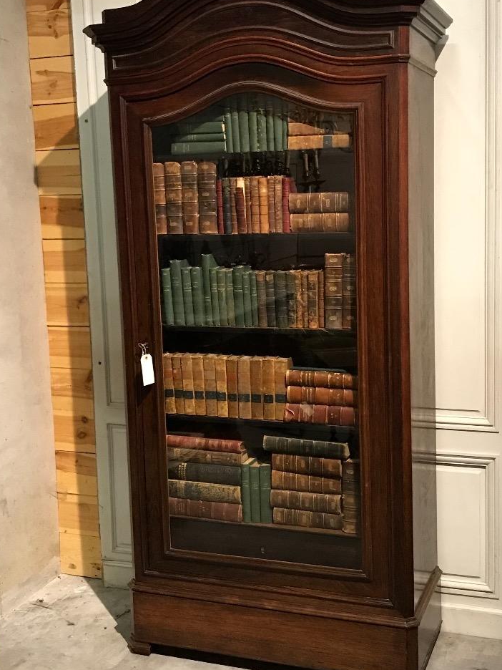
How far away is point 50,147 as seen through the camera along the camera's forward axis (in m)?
3.24

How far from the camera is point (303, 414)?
2.60 meters

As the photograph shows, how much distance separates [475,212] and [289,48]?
0.80 meters

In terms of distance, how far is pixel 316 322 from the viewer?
8.33 feet

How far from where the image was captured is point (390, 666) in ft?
8.35

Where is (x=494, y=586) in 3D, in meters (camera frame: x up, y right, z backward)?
(-0.82, 0.80, -2.85)

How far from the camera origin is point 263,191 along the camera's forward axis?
8.34ft

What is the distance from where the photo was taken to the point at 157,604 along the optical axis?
280 centimetres

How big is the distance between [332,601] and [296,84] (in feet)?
4.91

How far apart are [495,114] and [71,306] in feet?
5.53

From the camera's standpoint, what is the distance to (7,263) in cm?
314

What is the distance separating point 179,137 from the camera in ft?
8.40

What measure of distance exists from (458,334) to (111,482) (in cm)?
143

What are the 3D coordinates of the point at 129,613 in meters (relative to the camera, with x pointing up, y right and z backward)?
(-1.00, -0.44, -3.14)

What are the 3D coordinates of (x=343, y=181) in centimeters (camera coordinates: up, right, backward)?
(43, 26, -241)

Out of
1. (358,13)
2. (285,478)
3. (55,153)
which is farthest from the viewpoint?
(55,153)

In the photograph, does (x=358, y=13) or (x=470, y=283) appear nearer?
(x=358, y=13)

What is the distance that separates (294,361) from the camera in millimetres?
2603

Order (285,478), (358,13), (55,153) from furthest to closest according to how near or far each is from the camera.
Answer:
(55,153)
(285,478)
(358,13)

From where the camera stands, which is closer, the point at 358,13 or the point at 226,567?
the point at 358,13

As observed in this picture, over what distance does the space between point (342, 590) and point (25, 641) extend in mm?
1143

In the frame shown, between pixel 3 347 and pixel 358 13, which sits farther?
pixel 3 347

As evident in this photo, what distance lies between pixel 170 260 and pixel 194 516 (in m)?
0.81
